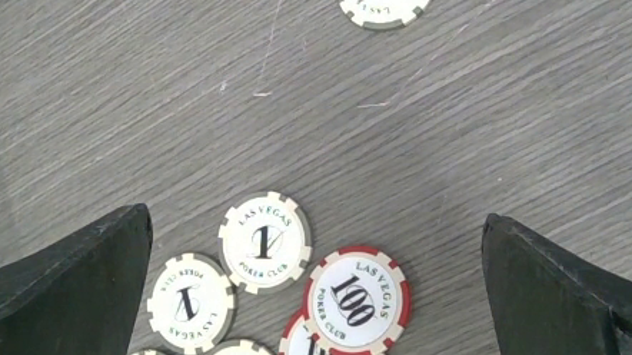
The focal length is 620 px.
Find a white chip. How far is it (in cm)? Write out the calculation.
Location: (192, 304)
Opposite edges: (169, 342), (216, 264)
Span in pixels = sqrt((216 - 169)^2 + (342 - 264)^2) = 91 px
Physical span: about 3.7 cm
Distance = focal length * physical span / span in pixels = 620 * 3.7 / 91 = 25.2 cm
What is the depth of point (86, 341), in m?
0.113
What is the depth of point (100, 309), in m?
0.119
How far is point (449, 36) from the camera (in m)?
0.232
